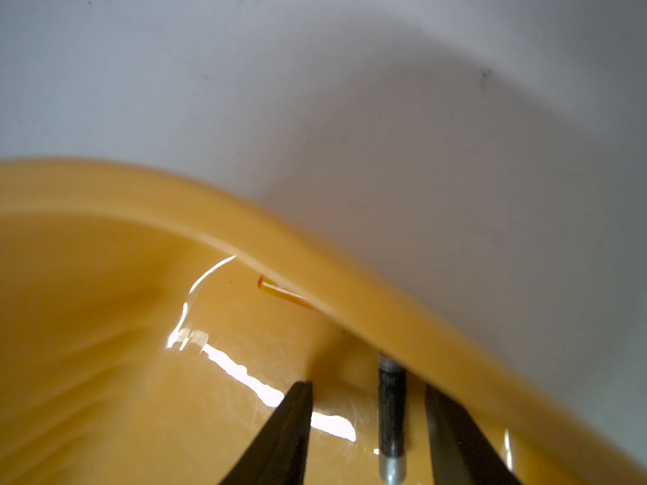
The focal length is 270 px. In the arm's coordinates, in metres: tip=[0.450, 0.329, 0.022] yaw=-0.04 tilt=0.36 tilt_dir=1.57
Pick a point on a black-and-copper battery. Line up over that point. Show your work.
Black-and-copper battery: at (391, 371)
Where the gripper would land: (366, 390)
Error right in the picture ≈ 0.008 m
Error up in the picture ≈ 0.012 m
Picture right, in the arm's axes = (cos(yaw), sin(yaw)) = (cos(-0.04), sin(-0.04)) = (0.999, -0.040)
Picture up, in the arm's axes = (-sin(yaw), cos(yaw)) = (0.040, 0.999)
Move = error right · picture right + error up · picture up = 0.008 · (0.999, -0.040) + 0.012 · (0.040, 0.999) = (0.008, 0.012) m
New position = tip + move = (0.450, 0.329) + (0.008, 0.012) = (0.458, 0.341) m
Distance to move = √(0.008² + 0.012²) = 0.014 m
Lined up to begin with (within 0.02 m)? 0.014 < 0.02, so yes
